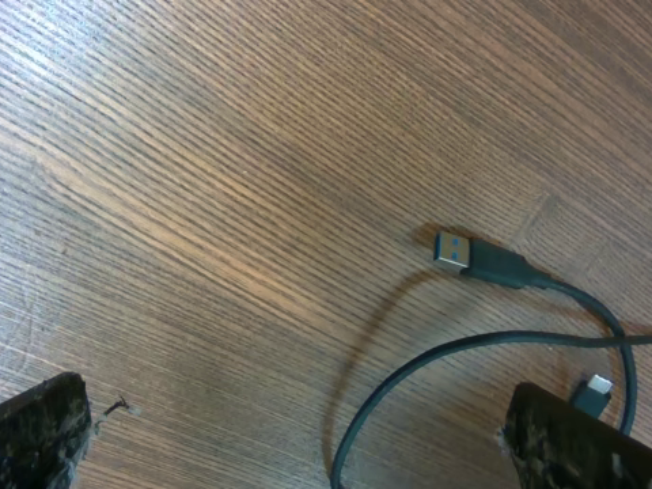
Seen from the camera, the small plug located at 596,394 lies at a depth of 20.8cm.
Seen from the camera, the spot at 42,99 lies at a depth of 13.4cm.
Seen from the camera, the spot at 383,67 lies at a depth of 15.4cm.
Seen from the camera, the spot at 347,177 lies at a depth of 16.1cm.
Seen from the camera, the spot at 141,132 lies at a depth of 14.3cm.
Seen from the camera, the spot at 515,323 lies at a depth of 19.2cm.
